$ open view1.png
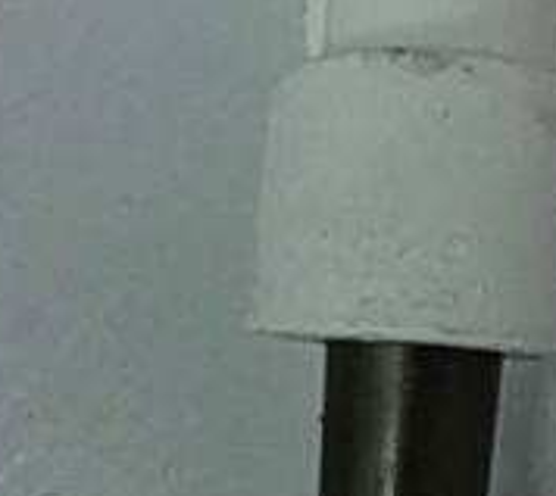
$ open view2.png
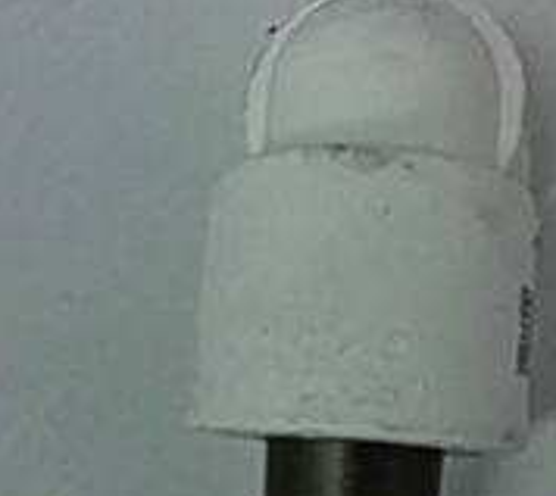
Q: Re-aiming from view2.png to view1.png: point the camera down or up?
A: Down
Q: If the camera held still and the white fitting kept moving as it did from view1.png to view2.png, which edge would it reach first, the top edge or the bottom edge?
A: The bottom edge
